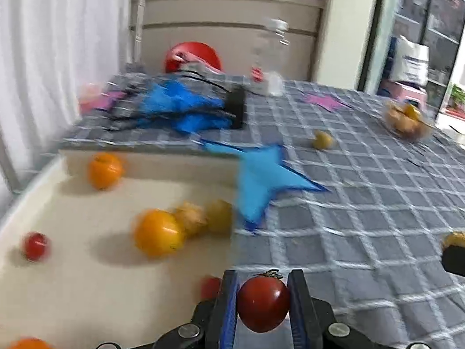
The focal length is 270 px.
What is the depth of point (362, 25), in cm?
120.2
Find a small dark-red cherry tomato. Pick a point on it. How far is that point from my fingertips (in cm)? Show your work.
Where the fingertips would meet: at (261, 281), depth ≈ 13.1 cm
Small dark-red cherry tomato: at (263, 303), depth ≈ 9.8 cm
Forward = object depth - fingertip depth = 9.8 - 13.1 = -3.3 cm
Right of the fingertips ≈ 0.1 cm
Down from the fingertips ≈ 0.0 cm
Straight-line distance = √(forward² + right² + down²) = √((-3.3)² + 0.1² + 0.0²) = 3.3 cm
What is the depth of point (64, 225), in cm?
19.5
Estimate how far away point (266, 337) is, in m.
0.157
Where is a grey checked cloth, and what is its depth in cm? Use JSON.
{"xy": [380, 218], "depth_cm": 25.8}
